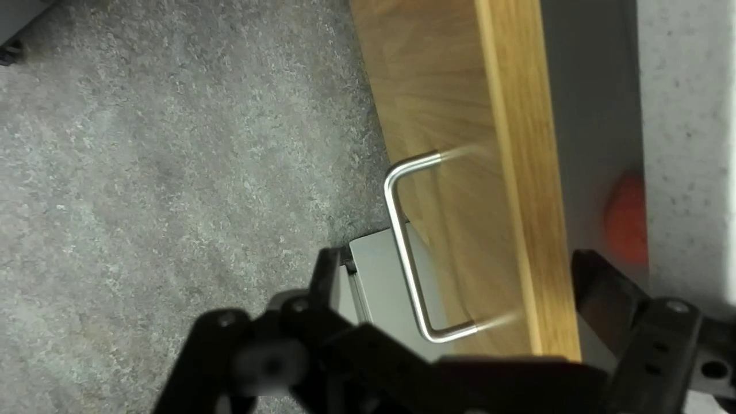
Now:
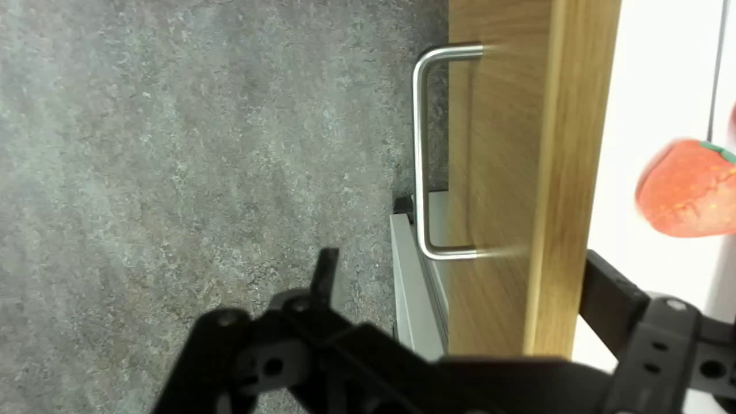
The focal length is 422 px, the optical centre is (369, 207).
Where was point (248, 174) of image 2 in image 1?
[183, 260]
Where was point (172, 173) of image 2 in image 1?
[104, 277]
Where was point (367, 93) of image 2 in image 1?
[282, 157]
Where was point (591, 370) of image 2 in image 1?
on the gripper
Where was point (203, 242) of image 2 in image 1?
[153, 338]
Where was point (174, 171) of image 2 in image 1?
[106, 275]
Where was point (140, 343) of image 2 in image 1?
out of view
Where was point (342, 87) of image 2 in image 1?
[256, 157]
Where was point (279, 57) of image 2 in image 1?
[187, 142]
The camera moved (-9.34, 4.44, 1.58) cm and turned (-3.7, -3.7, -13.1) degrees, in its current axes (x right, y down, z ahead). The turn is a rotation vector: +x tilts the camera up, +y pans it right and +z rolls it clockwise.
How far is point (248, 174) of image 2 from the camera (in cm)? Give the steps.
Same point in image 1: (183, 260)
Lens distortion: small
With the camera's turn undone = (183, 260) rotated by (3.7, 3.7, 13.1) degrees = (211, 193)
Disparity in x = 211 − 248 = -37 px
Pixels from centre = 211 − 369 = -158 px
Depth = (focal length × move right − pixels from centre × move ahead) / disparity = (422 × (-9.34) − (-158) × 1.58) / (-37) = (-3941.48 − (-249.64)) / (-37) = -3691.84 / (-37) = 99.8 cm
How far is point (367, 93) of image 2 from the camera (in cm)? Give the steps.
Same point in image 1: (282, 157)
Lens distortion: small
With the camera's turn undone = (282, 157) rotated by (3.7, 3.7, 13.1) degrees = (326, 115)
Disparity in x = 326 − 367 = -41 px
Pixels from centre = 326 − 369 = -43 px
Depth = (focal length × move right − pixels from centre × move ahead) / disparity = (422 × (-9.34) − (-43) × 1.58) / (-41) = (-3941.48 − (-67.94)) / (-41) = -3873.54 / (-41) = 94.5 cm
